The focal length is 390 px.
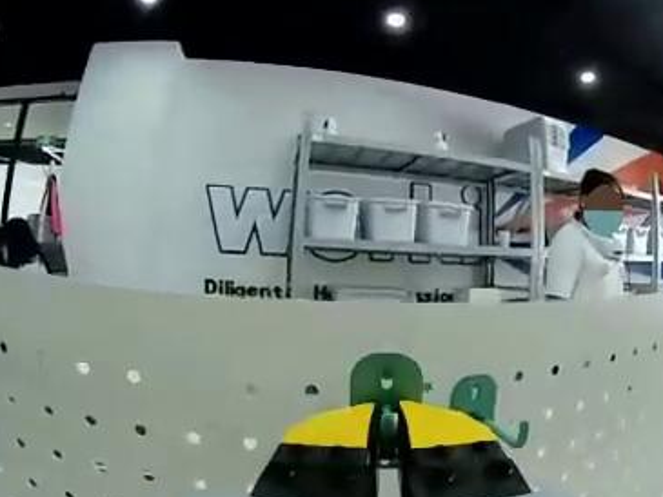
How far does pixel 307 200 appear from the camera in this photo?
2096 millimetres

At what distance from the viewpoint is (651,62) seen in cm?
210.4

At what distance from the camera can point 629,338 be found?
18.6 cm

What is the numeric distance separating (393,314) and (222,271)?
95.57 inches

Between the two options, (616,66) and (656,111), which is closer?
(616,66)

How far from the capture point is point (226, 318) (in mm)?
151

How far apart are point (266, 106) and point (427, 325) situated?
8.701 ft

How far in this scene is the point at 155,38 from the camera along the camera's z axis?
2256 mm

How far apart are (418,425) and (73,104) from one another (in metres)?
3.80

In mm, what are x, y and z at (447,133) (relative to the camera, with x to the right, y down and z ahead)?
(893, -896, 2791)

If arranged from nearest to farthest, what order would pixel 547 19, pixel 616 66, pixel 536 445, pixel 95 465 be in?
pixel 95 465 < pixel 536 445 < pixel 547 19 < pixel 616 66

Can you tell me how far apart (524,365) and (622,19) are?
3.06 m

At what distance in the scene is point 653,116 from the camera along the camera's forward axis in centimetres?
280.7

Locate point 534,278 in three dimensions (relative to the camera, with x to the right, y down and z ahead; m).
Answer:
(1.250, 0.201, 2.138)

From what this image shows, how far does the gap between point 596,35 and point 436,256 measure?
7.091 ft

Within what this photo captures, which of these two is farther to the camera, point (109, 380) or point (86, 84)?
point (86, 84)

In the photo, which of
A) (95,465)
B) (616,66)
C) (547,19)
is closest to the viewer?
(95,465)

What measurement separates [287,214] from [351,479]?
2527 millimetres

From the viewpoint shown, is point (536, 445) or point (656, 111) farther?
point (656, 111)

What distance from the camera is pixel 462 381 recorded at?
0.17 meters

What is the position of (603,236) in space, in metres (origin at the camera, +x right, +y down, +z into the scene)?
(1.090, -0.033, 1.266)

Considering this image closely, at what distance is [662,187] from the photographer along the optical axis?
3258 millimetres

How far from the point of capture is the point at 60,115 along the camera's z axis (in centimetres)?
271.1
